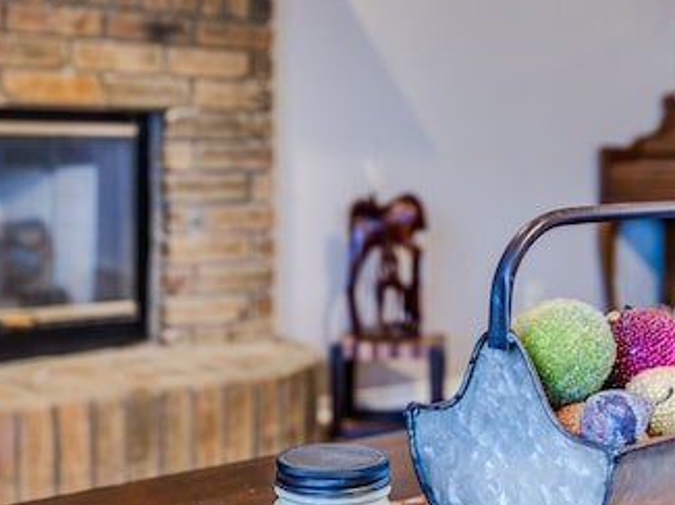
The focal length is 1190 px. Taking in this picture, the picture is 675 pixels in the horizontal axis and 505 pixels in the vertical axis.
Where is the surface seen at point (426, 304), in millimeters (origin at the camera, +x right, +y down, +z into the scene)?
(251, 145, 3346)

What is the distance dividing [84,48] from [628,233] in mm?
1994

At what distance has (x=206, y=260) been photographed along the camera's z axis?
2916 mm

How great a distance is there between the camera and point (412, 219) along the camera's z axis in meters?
2.94

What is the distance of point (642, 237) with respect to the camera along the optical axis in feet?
12.9

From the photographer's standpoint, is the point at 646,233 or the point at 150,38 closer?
the point at 150,38

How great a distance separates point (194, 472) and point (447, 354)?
7.47ft

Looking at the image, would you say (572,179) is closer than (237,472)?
No

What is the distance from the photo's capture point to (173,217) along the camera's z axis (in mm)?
2867

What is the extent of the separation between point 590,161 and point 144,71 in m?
1.60

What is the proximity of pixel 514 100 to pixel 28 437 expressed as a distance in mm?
1880

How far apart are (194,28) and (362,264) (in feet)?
2.37

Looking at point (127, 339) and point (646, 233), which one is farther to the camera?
point (646, 233)

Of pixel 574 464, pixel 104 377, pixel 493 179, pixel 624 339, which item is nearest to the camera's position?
pixel 574 464

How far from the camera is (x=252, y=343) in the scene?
297 centimetres

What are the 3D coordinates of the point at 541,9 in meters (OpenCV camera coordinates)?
(0.62, -0.74, 3.59)

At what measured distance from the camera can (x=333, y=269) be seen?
124 inches

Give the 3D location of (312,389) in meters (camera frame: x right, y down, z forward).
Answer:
(-0.06, 0.31, 2.74)

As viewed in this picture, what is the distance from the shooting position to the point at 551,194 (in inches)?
144

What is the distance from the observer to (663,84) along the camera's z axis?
396cm

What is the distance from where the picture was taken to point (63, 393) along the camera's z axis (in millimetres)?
2367

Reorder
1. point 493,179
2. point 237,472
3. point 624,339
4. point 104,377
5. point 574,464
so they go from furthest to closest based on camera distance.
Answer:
point 493,179, point 104,377, point 237,472, point 624,339, point 574,464

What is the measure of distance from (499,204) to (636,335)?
8.37ft
